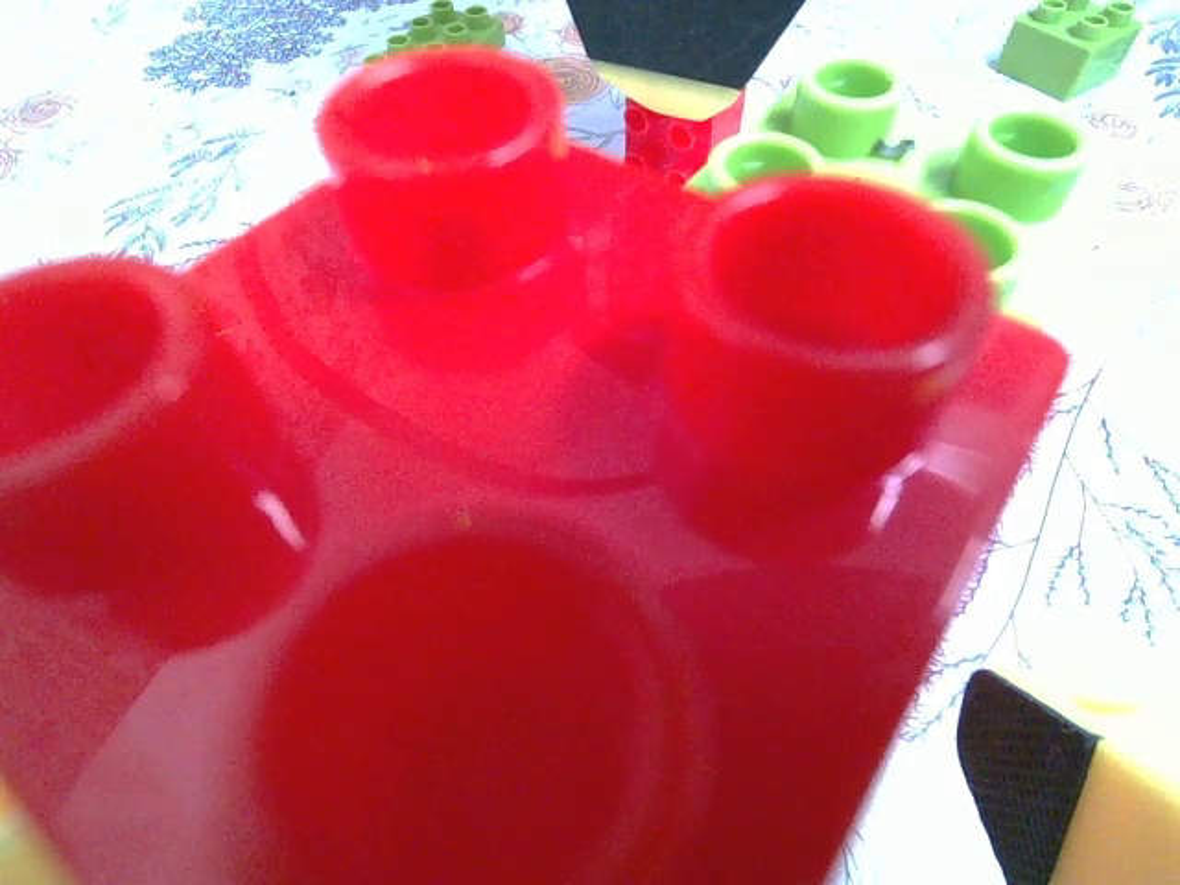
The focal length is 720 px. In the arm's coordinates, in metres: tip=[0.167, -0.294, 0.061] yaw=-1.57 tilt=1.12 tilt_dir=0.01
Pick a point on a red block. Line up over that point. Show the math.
Red block: pixel (673, 146)
Spot straight below the gripper: (617, 791)
Offset right in the picture ~ 0.021 m
Offset up in the picture ~ 0.168 m
Picture right, in the arm's axes = (cos(yaw), sin(yaw)) = (cos(-1.57), sin(-1.57)) = (0.001, -1.000)
Picture up, in the arm's axes = (-sin(yaw), cos(yaw)) = (1.000, 0.001)
Move = offset right * picture right + offset up * picture up = 0.021 * (0.001, -1.000) + 0.168 * (1.000, 0.001) = (0.168, -0.021) m
New position = tip + move = (0.167, -0.294) + (0.168, -0.021) = (0.335, -0.315) m
Length of the move = sqrt(0.168**2 + (-0.021)**2) = 0.169 m
Lined up already (within 0.02 m)? 0.169 >= 0.02, so no
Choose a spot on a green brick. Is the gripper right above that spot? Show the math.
Green brick: pixel (1066, 47)
Spot straight below the gripper: (617, 791)
Offset right in the picture ~ 0.167 m
Offset up in the picture ~ 0.236 m
Picture right, in the arm's axes = (cos(yaw), sin(yaw)) = (cos(-1.57), sin(-1.57)) = (0.001, -1.000)
Picture up, in the arm's axes = (-sin(yaw), cos(yaw)) = (1.000, 0.001)
Move = offset right * picture right + offset up * picture up = 0.167 * (0.001, -1.000) + 0.236 * (1.000, 0.001) = (0.236, -0.167) m
New position = tip + move = (0.167, -0.294) + (0.236, -0.167) = (0.403, -0.461) m
Length of the move = sqrt(0.236**2 + (-0.167)**2) = 0.289 m
Lined up (within 0.02 m)? 0.289 >= 0.02, so no
